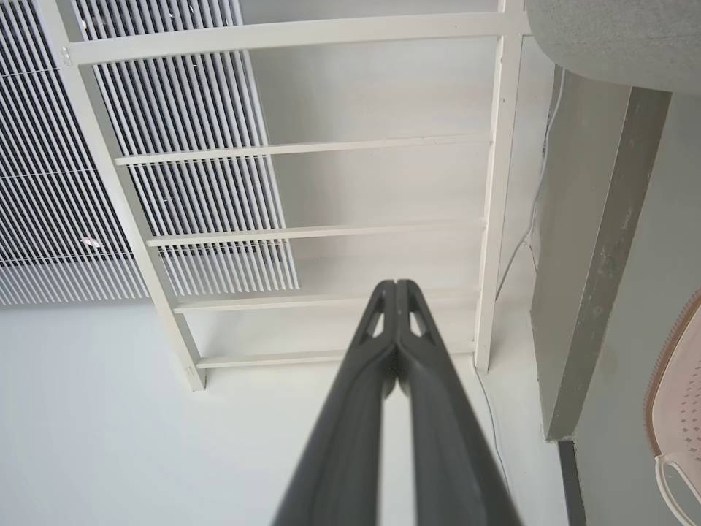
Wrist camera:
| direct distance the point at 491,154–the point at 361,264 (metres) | 0.533 |
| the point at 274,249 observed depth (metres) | 0.930 |
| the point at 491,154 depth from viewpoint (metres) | 0.741 |
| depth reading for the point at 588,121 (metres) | 0.659 |
